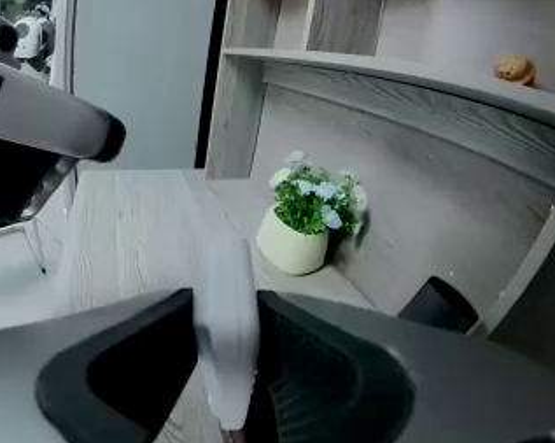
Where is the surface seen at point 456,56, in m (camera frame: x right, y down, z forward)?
(0.230, -0.186, 0.265)

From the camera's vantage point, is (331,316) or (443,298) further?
(443,298)

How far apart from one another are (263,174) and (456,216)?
0.467 meters

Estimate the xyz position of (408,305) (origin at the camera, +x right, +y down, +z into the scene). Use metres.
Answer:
(0.108, 0.071, 0.217)

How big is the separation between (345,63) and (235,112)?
0.412 meters

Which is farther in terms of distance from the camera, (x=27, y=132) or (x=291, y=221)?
(x=291, y=221)

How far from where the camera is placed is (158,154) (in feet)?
3.117

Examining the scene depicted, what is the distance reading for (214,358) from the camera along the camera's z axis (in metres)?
0.100

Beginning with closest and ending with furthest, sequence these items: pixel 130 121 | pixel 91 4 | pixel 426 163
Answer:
pixel 426 163
pixel 91 4
pixel 130 121

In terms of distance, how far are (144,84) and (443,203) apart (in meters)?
0.929

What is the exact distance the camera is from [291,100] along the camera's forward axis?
0.545 m

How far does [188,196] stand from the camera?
0.589 meters

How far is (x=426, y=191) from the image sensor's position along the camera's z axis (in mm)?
343

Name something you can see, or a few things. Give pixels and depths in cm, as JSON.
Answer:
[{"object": "slim white remote control", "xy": [223, 335], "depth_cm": 9.5}]

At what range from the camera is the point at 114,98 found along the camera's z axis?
0.744m

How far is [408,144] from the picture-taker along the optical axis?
13.76 inches

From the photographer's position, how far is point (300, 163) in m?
0.431

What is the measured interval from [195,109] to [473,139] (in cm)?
91.9
